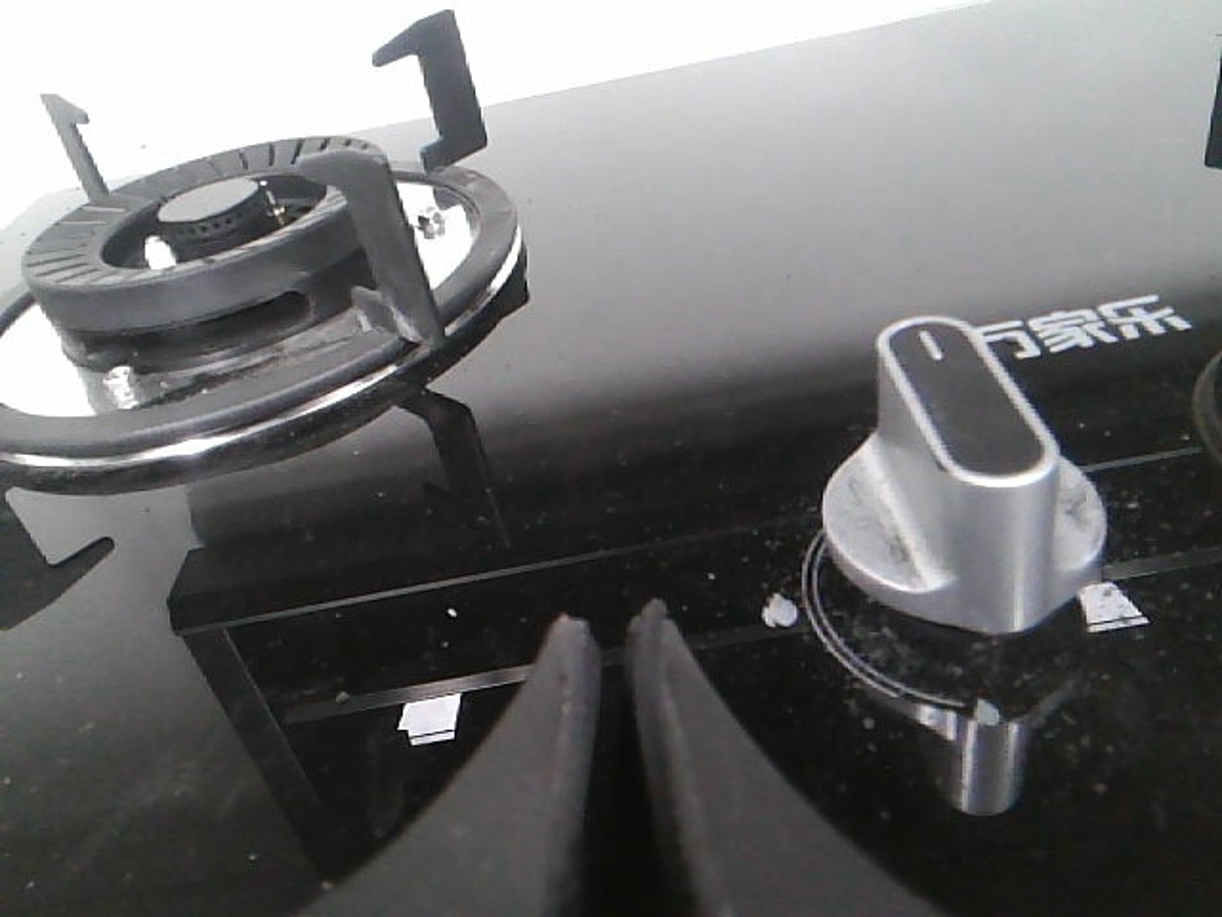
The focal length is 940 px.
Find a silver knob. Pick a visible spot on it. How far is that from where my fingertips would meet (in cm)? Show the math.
Where the fingertips would meet: at (608, 687), depth ≈ 11.6 cm
Silver knob: at (965, 478), depth ≈ 13.4 cm
Ahead = object depth − fingertip depth = 13.4 − 11.6 = 1.8 cm
Right of the fingertips ≈ 5.1 cm
Down from the fingertips ≈ -2.5 cm
Total distance = √(ahead² + right² + down²) = √(1.8² + 5.1² + (-2.5)²) = 6.0 cm
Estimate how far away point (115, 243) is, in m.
0.326
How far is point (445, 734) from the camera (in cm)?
16.4
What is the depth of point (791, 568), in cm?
17.9
